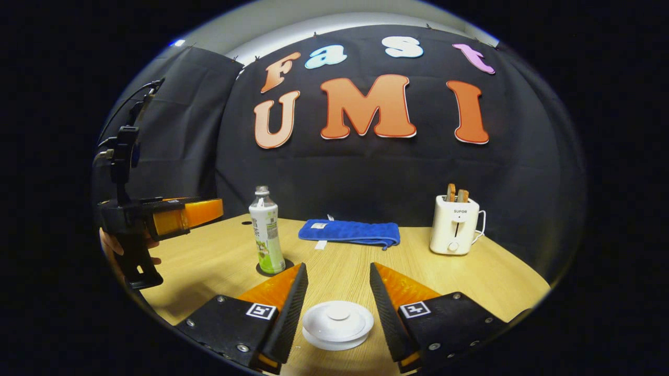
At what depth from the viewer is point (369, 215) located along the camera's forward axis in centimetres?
66.2

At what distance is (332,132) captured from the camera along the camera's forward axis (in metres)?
0.610

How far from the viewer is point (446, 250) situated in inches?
14.58

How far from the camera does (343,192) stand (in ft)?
2.207

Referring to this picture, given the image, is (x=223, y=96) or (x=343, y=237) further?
(x=223, y=96)

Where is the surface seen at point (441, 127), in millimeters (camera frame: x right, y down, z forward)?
(380, -304, 451)

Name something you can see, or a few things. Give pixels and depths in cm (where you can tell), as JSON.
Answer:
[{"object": "folded blue towel", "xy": [349, 232], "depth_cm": 54.6}, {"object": "bottle", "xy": [267, 235], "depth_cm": 30.1}, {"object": "wooden table", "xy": [470, 277]}, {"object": "white lid", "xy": [338, 324]}, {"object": "cream toaster", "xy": [454, 224], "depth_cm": 35.0}]

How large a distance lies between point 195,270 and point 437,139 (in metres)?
0.853

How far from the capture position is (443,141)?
466mm

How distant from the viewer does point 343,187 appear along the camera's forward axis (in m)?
0.665

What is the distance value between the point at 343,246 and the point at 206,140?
3.203ft

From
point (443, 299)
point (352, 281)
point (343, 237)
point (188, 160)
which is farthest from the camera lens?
point (188, 160)

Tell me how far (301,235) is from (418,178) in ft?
1.515

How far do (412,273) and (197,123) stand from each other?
1.235 metres

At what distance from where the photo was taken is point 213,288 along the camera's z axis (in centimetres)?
24.8

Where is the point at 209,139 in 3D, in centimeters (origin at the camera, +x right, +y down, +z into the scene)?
(-71.6, -43.2, 75.4)

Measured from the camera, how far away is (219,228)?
0.613 meters

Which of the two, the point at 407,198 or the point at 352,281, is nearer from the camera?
the point at 352,281
